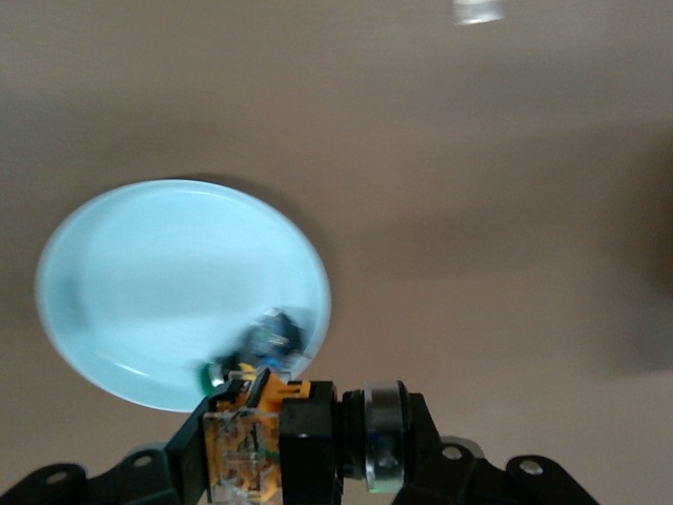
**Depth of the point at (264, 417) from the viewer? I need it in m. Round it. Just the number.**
0.13

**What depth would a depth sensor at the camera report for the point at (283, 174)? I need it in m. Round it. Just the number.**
0.27

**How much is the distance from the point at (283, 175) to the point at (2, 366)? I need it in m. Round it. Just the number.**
0.25

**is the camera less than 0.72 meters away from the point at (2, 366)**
Yep.

